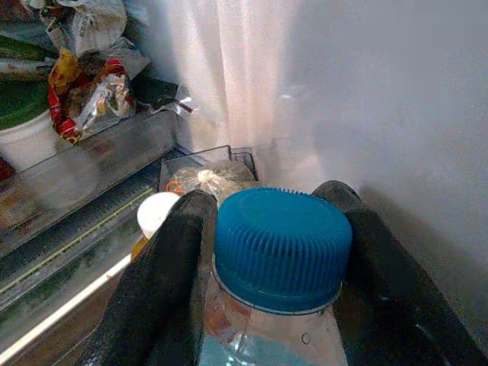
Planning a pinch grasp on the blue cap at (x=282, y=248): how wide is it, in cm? 3.1
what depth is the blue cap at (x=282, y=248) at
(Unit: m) 0.065
